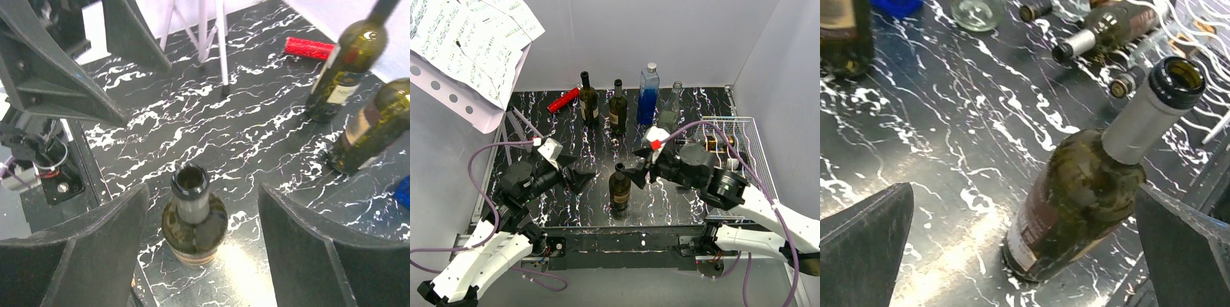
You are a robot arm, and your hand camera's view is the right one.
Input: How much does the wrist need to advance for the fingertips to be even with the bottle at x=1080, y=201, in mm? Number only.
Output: 53
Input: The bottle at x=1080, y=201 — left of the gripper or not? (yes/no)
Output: No
